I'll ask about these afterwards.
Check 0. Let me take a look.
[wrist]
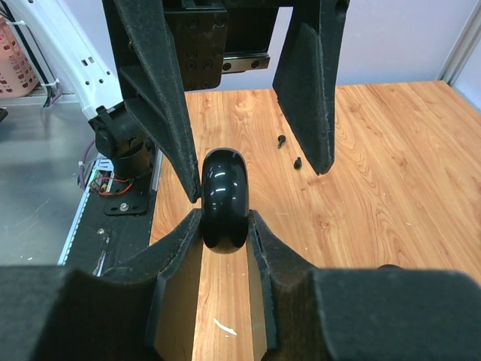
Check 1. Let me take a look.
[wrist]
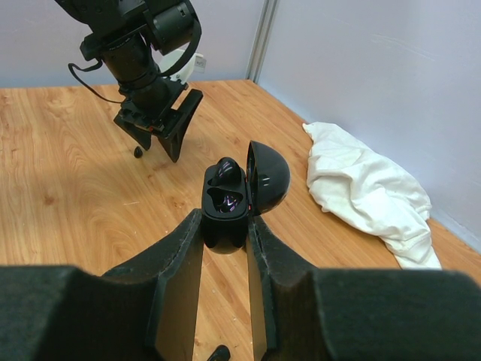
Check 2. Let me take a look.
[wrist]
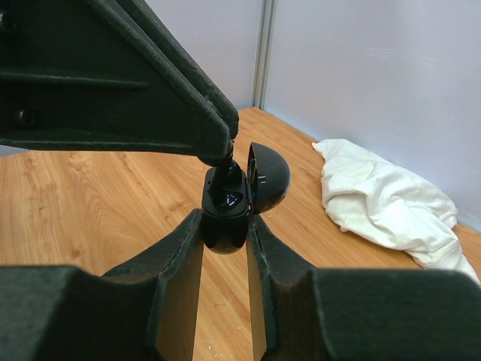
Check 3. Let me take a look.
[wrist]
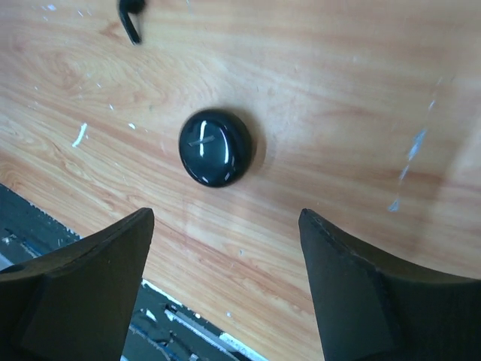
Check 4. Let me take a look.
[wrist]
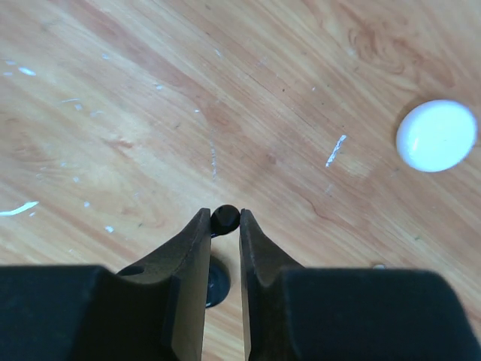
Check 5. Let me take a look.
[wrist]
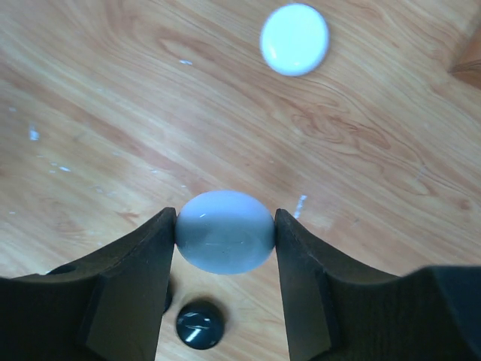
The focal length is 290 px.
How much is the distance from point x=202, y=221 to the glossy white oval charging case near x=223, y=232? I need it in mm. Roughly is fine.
11 millimeters.
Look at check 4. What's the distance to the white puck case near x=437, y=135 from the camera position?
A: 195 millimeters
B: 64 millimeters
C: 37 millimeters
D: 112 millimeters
A
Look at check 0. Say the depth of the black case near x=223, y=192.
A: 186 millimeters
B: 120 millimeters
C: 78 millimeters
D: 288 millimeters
B
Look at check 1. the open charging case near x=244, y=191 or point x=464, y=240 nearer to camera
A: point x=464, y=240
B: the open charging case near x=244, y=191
B
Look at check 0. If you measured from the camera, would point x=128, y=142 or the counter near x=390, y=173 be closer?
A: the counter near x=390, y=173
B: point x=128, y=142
B
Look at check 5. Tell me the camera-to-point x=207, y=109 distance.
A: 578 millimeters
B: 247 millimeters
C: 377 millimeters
B
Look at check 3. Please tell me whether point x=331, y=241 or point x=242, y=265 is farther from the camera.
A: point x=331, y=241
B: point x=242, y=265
B
